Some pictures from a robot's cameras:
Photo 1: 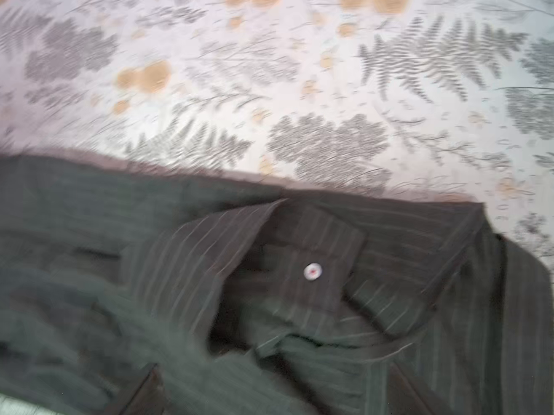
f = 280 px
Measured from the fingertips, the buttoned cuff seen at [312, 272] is 0.147m away.
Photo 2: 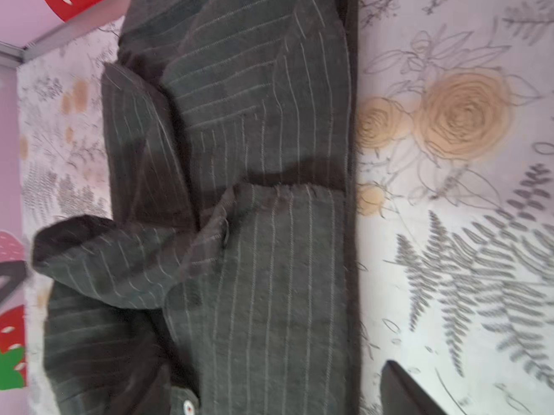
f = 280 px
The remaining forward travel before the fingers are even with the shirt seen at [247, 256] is 0.081m.
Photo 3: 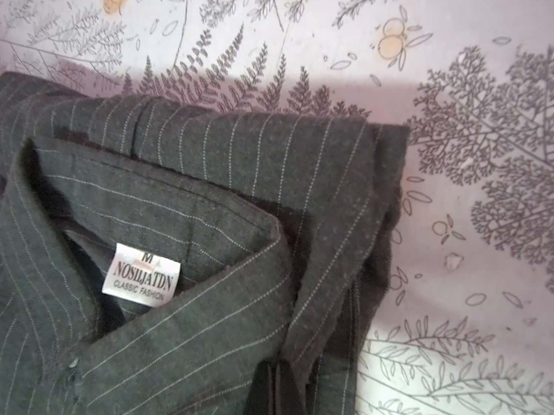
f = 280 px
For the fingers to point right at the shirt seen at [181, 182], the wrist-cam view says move up.
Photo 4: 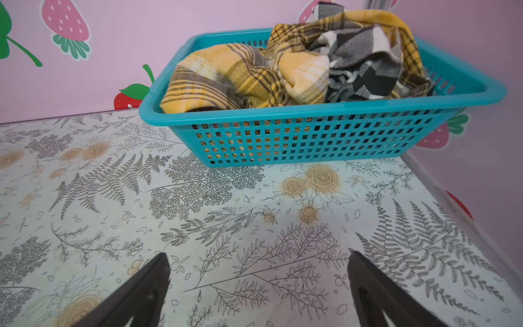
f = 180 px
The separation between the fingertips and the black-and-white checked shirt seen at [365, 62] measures 0.186m.
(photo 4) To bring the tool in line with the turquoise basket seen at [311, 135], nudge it right.
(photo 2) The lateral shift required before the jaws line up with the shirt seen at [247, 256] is 0.015m to the left.
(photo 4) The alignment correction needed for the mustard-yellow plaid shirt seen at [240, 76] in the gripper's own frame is 0.019m to the left and 0.071m up.
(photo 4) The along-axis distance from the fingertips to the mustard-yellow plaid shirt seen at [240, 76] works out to 0.174m.
